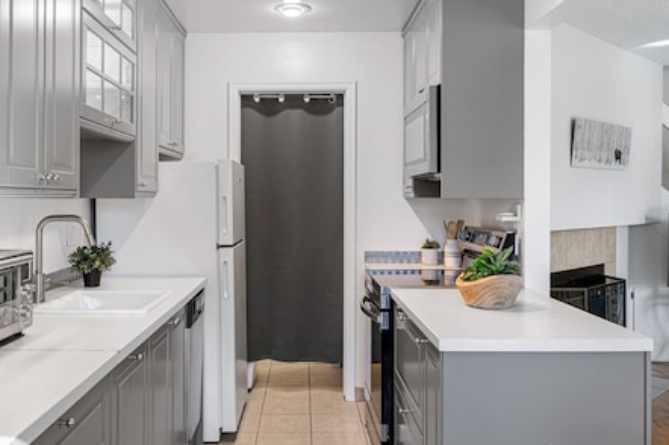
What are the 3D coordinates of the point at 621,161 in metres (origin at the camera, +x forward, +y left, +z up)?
(4.61, -2.13, 0.46)

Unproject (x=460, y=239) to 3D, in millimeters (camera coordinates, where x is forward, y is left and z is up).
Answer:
(3961, -815, -111)

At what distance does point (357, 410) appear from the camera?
3958 mm

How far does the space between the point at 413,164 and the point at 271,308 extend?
166 centimetres

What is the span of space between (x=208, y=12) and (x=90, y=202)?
134cm

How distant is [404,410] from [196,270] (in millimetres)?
1343

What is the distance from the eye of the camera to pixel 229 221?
3326 mm

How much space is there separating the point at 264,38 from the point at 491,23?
64.5 inches

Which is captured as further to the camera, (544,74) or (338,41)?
(338,41)

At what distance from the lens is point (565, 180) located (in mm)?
4099

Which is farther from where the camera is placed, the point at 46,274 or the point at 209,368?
the point at 209,368

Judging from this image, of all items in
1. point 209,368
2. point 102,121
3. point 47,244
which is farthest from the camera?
point 209,368

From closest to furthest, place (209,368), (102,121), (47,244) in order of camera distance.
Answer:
(102,121) → (47,244) → (209,368)

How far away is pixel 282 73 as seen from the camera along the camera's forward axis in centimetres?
407

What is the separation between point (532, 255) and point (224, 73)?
7.54 ft

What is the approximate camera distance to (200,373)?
3.23m

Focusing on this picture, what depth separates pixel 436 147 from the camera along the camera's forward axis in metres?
3.09

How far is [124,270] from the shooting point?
327 centimetres

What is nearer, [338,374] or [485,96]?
[485,96]

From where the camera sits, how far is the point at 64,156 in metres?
2.05

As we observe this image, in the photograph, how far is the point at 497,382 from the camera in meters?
2.04

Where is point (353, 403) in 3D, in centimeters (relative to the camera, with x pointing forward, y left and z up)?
(409, -12, -122)

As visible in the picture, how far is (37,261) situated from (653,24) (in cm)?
400
